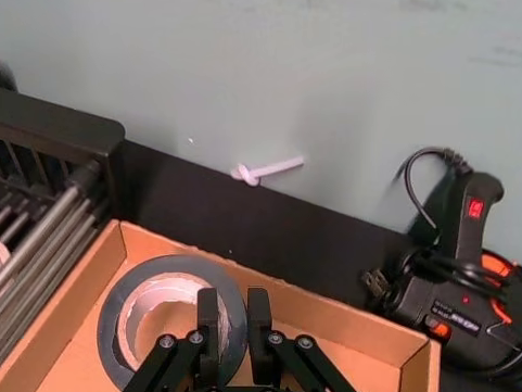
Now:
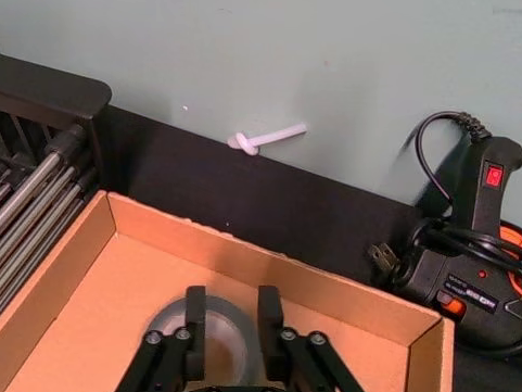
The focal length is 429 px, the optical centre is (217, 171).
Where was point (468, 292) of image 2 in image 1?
[453, 316]
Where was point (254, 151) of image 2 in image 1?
[255, 182]
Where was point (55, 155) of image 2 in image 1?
[74, 189]
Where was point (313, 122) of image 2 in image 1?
[309, 155]
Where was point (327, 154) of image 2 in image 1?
[323, 185]
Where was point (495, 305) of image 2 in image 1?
[478, 329]
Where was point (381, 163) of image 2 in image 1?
[374, 194]
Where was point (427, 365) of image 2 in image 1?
[415, 384]
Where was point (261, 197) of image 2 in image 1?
[261, 225]
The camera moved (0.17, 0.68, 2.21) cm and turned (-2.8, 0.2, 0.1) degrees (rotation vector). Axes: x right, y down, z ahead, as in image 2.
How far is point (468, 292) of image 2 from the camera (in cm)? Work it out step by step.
Same point in image 1: (453, 316)
Lens distortion: small
Without the rotation = (453, 316) rotated by (2.8, -0.2, -0.1) degrees = (448, 292)
Disparity in x = 448 - 468 = -20 px
Pixels from centre = 448 - 217 = 231 px
Depth = (focal length × move right - pixels from centre × move ahead) / disparity = (429 × 0.17 - 231 × 2.21) / (-20) = (72.93 - 510.51) / (-20) = -437.58 / (-20) = 21.9 cm
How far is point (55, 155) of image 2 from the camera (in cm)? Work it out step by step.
Same point in image 1: (74, 189)
Lens distortion: small
Without the rotation = (74, 189) rotated by (2.8, -0.2, -0.1) degrees = (72, 168)
Disparity in x = 72 - 55 = 17 px
Pixels from centre = 72 - 217 = -145 px
Depth = (focal length × move right - pixels from centre × move ahead) / disparity = (429 × 0.17 - (-145) × 2.21) / 17 = (72.93 - (-320.45)) / 17 = 393.38 / 17 = 23.1 cm
